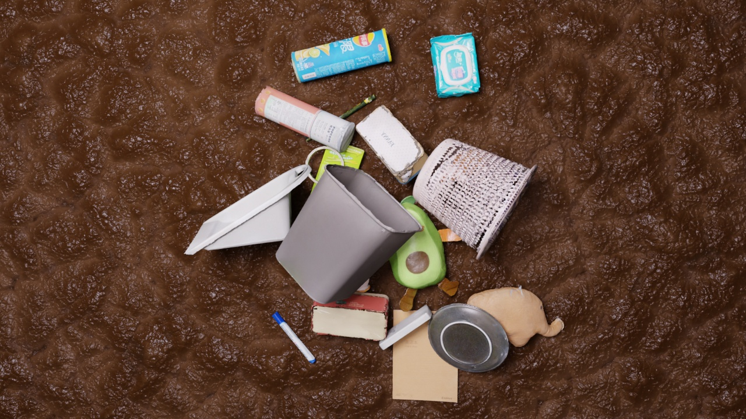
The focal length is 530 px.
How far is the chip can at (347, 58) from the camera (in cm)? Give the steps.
Opposite edges: (293, 68), (388, 44)
True size across the view ~ 21.5 cm
Size in pixels = sqrt((388 - 293)**2 + (68 - 44)**2) = 98 px
Depth = focal length * true size / size in pixels = 530 * 21.5 / 98 = 116.3 cm
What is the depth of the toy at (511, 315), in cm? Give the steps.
Opposite edges: (467, 301), (563, 327)
True size across the view ~ 22.0 cm
Size in pixels = sqrt((563 - 467)**2 + (327 - 301)**2) = 99 px
Depth = focal length * true size / size in pixels = 530 * 22.0 / 99 = 117.8 cm
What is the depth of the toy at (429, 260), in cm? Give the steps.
Opposite edges: (412, 196), (407, 311)
True size across the view ~ 25.4 cm
Size in pixels = sqrt((412 - 407)**2 + (311 - 196)**2) = 115 px
Depth = focal length * true size / size in pixels = 530 * 25.4 / 115 = 117.1 cm
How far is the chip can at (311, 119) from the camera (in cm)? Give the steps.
Opposite edges: (257, 96), (351, 140)
True size across the view ~ 22.7 cm
Size in pixels = sqrt((351 - 257)**2 + (140 - 96)**2) = 104 px
Depth = focal length * true size / size in pixels = 530 * 22.7 / 104 = 115.7 cm
